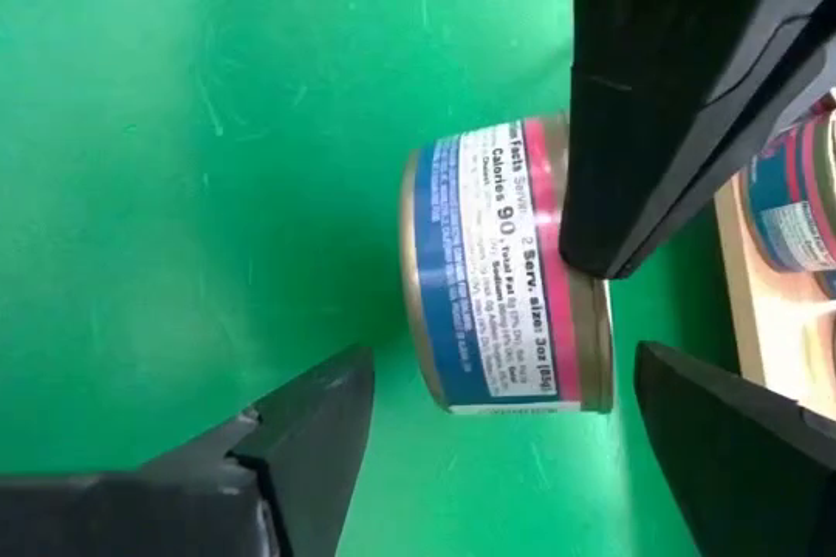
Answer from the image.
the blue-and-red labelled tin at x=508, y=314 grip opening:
3.7 centimetres.
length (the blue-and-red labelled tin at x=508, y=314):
7.2 centimetres.
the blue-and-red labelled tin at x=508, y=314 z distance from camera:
11.4 centimetres.
